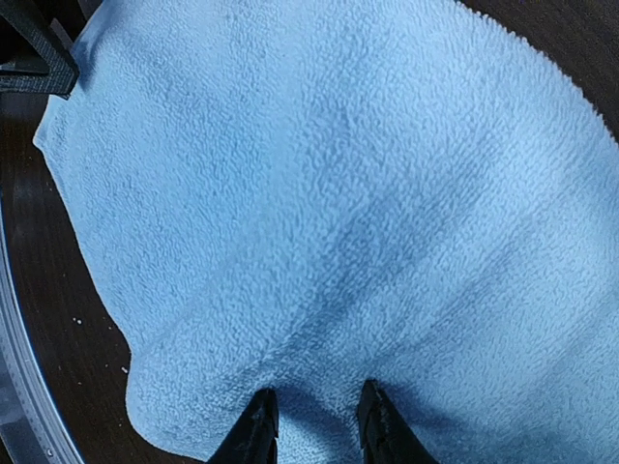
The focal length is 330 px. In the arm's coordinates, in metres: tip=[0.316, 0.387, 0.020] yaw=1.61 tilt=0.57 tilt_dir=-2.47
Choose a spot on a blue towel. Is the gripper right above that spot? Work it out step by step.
Blue towel: pixel (323, 195)
Going straight down, the gripper lands at: (321, 403)
Offset right in the image ≈ 0.004 m
Offset up in the image ≈ 0.064 m
Image right, in the arm's axes = (cos(yaw), sin(yaw)) = (cos(1.61), sin(1.61)) = (-0.039, 0.999)
Image up, in the arm's axes = (-sin(yaw), cos(yaw)) = (-0.999, -0.039)
Move = offset right × image right + offset up × image up = 0.004 × (-0.039, 0.999) + 0.064 × (-0.999, -0.039) = (-0.064, 0.002) m
Goal = tip + move = (0.316, 0.387) + (-0.064, 0.002) = (0.252, 0.389) m
Distance to move = √((-0.064)² + 0.002²) = 0.064 m
Lined up (within 0.02 m)? 0.064 ≥ 0.02, so no
